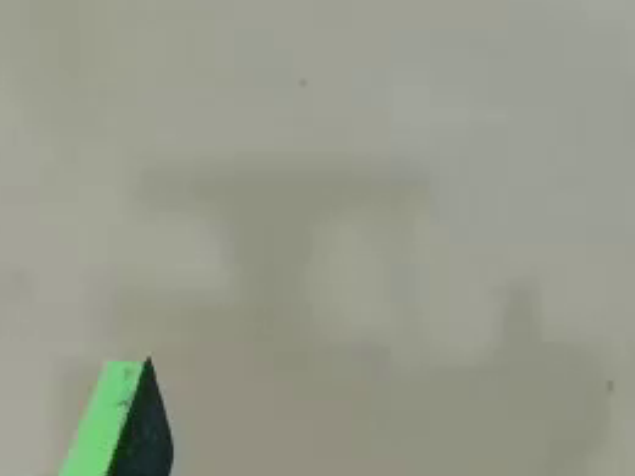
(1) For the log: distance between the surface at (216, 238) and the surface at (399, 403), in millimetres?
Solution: 70mm.
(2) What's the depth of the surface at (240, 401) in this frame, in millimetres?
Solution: 248mm.
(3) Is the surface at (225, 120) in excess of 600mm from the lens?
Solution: Nope.
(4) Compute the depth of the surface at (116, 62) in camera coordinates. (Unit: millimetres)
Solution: 246mm.
